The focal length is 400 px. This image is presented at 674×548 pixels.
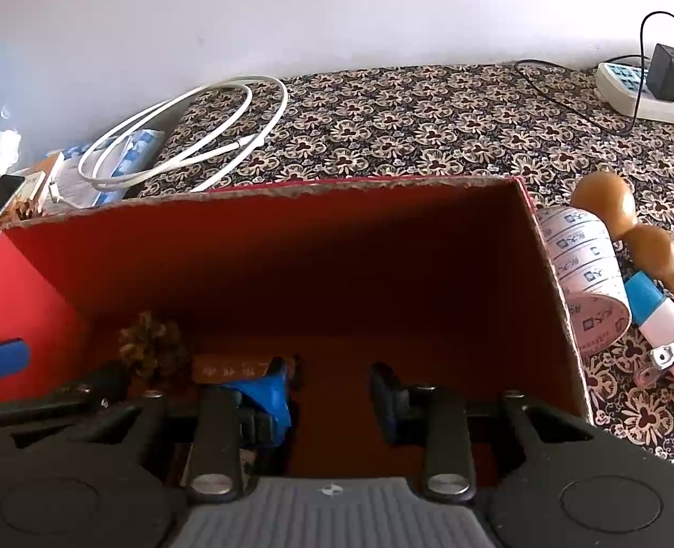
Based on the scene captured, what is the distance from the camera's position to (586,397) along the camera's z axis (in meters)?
0.092

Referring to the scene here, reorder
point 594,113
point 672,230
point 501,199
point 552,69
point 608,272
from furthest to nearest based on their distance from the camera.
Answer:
point 552,69
point 594,113
point 672,230
point 608,272
point 501,199

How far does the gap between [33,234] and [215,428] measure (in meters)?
0.199

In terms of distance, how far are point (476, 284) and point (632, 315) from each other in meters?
0.137

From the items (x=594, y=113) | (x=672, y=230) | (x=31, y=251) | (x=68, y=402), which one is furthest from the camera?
(x=594, y=113)

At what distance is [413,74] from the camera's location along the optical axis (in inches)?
18.24

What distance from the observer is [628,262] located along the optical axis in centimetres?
25.7

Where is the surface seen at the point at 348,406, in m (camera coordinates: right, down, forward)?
(0.007, 0.078, 0.226)

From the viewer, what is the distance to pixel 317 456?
21.0cm

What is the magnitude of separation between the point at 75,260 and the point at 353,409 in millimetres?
188

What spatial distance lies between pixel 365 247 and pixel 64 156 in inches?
22.27

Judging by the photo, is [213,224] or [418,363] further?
[418,363]

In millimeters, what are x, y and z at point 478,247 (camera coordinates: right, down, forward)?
(65, -12, 175)

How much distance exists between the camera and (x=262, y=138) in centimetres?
38.7

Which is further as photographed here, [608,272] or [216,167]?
[216,167]

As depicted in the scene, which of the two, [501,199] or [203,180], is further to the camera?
[203,180]

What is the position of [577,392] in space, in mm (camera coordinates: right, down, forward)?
(68, 33, 95)

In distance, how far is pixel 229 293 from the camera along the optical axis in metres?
0.219

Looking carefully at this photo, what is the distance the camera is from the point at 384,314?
226 mm

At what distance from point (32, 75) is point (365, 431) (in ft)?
2.354

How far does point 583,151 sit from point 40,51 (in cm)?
76.7

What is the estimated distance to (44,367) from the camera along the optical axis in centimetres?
21.7

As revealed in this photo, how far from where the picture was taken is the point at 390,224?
17.0 centimetres
